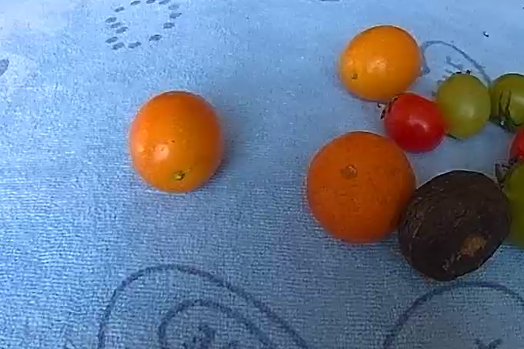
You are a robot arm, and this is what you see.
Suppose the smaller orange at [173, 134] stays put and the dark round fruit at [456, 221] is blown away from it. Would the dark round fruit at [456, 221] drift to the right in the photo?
Yes
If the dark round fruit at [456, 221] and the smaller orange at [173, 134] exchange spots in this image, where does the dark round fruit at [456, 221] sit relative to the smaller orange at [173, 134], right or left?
Left
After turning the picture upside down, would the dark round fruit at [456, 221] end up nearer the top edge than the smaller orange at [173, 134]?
Yes
